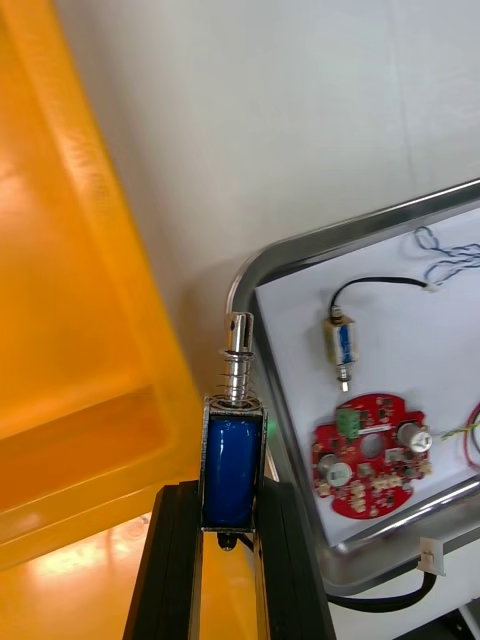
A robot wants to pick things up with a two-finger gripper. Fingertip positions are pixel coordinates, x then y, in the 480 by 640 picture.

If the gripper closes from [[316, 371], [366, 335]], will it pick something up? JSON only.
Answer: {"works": true}

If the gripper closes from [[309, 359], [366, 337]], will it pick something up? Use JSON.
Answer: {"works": true}

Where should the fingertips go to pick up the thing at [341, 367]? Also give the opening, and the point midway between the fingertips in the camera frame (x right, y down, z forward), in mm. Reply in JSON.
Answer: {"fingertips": [[310, 356], [364, 343]], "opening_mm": 38, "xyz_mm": [70, 26, 257]}

